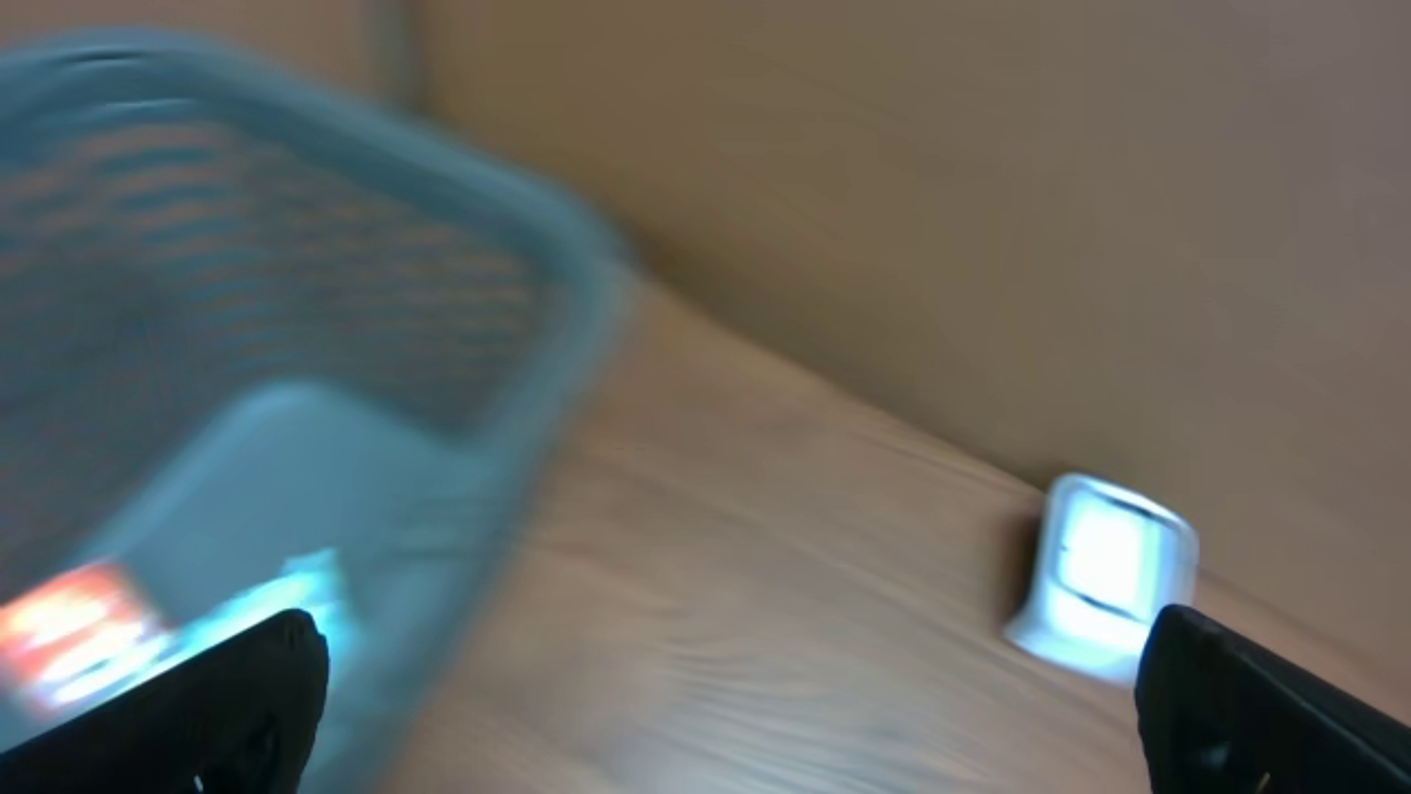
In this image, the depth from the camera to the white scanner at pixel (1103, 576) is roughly 20.2in.
